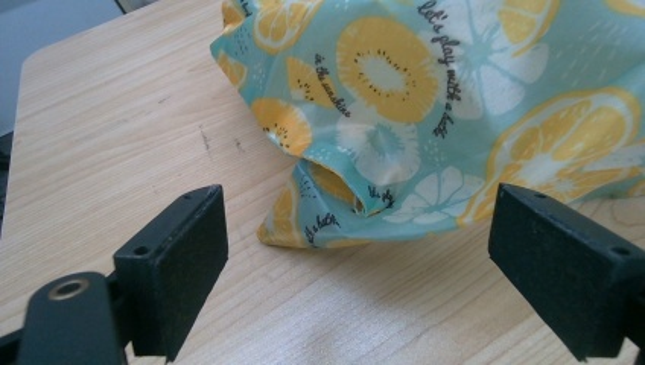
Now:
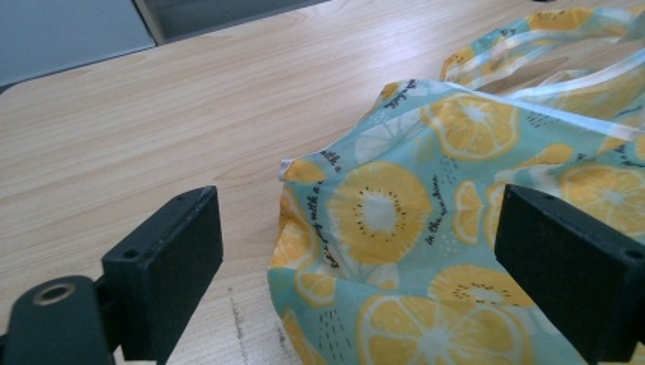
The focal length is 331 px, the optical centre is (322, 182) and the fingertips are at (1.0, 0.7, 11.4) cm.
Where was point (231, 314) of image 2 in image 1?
[201, 138]
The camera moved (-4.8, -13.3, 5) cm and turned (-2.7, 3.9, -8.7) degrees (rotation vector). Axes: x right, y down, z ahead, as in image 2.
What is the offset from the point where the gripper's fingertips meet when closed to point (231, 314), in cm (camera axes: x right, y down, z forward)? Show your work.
Match in image 1: (201, 138)
Lens distortion: small
Corrected for the turn = (201, 138) rotated by (2.7, -3.9, 8.7) degrees = (183, 100)
Disparity in y = 100 - 314 = -214 px
Pixels from centre = 100 - 182 = -82 px
Depth = (focal length · move down - pixels from centre · move ahead) / disparity = (331 · (-13.3) - (-82) · 5) / (-214) = (-4402.3 - (-410)) / (-214) = -3992.3 / (-214) = 18.7 cm
Right of the camera = (x - centre x) · depth / focal length = (231 - 322) · 18.7 / 331 = -5.1 cm
Down from the camera = (y - centre y) · depth / focal length = (314 - 182) · 18.7 / 331 = 7.5 cm
From the fingertips = (right, down, depth) - fingertips = (-5.1, 7.5, 18.7) - (1.0, 0.7, 11.4) = (-6.1, 6.8, 7.3) cm
Between the fingers? no
